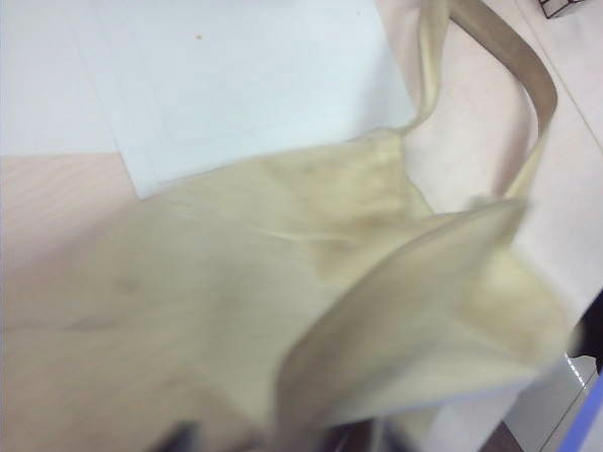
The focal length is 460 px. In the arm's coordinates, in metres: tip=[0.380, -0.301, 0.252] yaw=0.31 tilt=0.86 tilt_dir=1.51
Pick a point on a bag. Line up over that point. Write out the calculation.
Bag: pixel (288, 297)
Where the gripper would land: (181, 390)
Offset right in the image ≈ 0.061 m
Offset up in the image ≈ 0.059 m
Image right, in the arm's axes = (cos(yaw), sin(yaw)) = (cos(0.31), sin(0.31)) = (0.952, 0.305)
Image up, in the arm's axes = (-sin(yaw), cos(yaw)) = (-0.305, 0.952)
Move = offset right × image right + offset up × image up = 0.061 × (0.952, 0.305) + 0.059 × (-0.305, 0.952) = (0.040, 0.075) m
Goal = tip + move = (0.380, -0.301) + (0.040, 0.075) = (0.420, -0.226) m
Length of the move = √(0.040² + 0.075²) = 0.085 m
Lined up already (within 0.02 m)? 0.085 ≥ 0.02, so no
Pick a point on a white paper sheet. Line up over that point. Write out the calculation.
White paper sheet: pixel (207, 83)
Where the gripper would land: (181, 390)
Offset right in the image ≈ -0.005 m (measured in the arm's xy plane; from this camera angle, the point appears right of the landing spot)
Offset up in the image ≈ 0.207 m
Image right, in the arm's axes = (cos(yaw), sin(yaw)) = (cos(0.31), sin(0.31)) = (0.952, 0.305)
Image up, in the arm's axes = (-sin(yaw), cos(yaw)) = (-0.305, 0.952)
Move = offset right × image right + offset up × image up = -0.005 × (0.952, 0.305) + 0.207 × (-0.305, 0.952) = (-0.068, 0.196) m
Goal = tip + move = (0.380, -0.301) + (-0.068, 0.196) = (0.312, -0.105) m
Length of the move = √((-0.068)² + 0.196²) = 0.207 m
Lined up already (within 0.02 m)? 0.207 ≥ 0.02, so no
